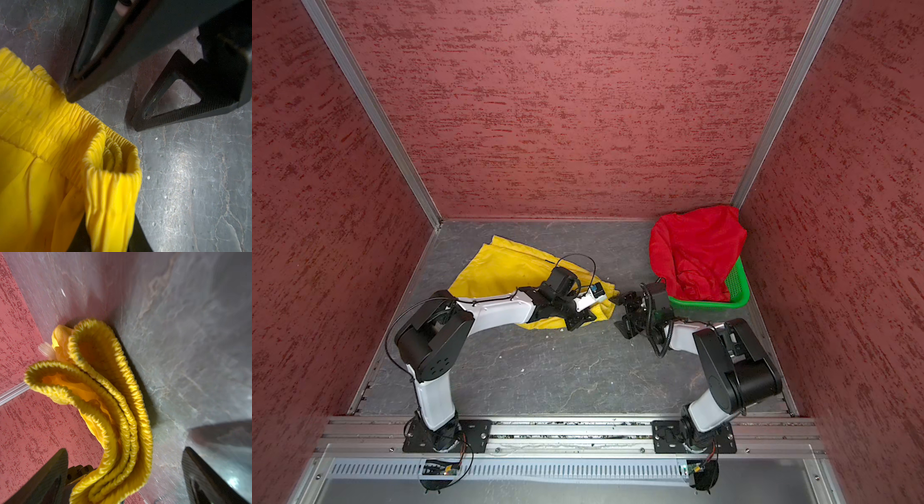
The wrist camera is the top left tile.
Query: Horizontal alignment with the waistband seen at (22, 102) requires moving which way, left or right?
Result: left
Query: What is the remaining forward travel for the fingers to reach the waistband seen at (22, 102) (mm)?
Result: around 65 millimeters
